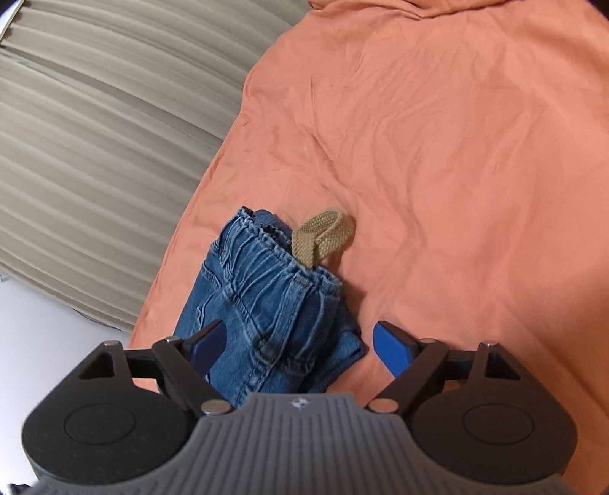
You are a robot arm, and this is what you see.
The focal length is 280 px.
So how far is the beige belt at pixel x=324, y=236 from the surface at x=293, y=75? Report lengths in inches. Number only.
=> 16.2
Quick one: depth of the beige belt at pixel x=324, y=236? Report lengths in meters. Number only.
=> 0.187
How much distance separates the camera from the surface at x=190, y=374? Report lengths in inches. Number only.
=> 2.7
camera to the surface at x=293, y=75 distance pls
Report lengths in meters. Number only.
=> 0.441
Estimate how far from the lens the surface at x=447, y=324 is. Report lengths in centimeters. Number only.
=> 11.9
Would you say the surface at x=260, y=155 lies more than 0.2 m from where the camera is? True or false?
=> True
